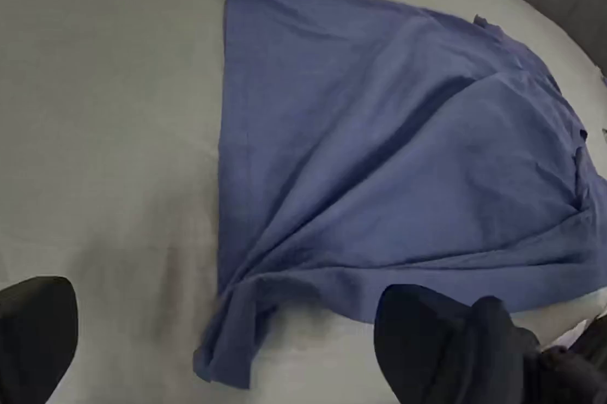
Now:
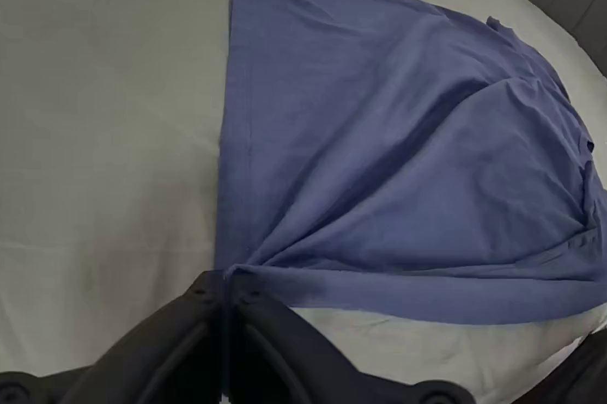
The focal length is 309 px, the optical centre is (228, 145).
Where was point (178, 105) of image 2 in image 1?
[179, 113]
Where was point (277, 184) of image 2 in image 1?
[273, 180]
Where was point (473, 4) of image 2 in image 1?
[460, 4]
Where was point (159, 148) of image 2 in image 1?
[163, 153]
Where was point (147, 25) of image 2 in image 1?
[146, 40]
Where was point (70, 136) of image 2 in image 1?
[79, 144]
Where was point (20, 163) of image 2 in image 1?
[32, 170]
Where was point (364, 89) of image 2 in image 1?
[352, 90]
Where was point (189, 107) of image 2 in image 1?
[188, 114]
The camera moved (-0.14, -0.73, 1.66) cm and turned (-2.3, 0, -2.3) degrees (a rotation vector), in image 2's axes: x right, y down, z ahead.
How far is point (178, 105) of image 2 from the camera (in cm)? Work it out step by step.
Same point in image 1: (179, 113)
Lens distortion: small
Corrected for the turn = (179, 113) rotated by (2.3, 0, 2.3) degrees = (180, 98)
Disparity in y = 98 - 105 = -7 px, too small to triangulate
Depth ≈ 22.1 cm
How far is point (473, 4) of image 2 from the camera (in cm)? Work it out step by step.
Same point in image 1: (460, 4)
Lens distortion: too large to triangulate
Depth ≈ 48.7 cm
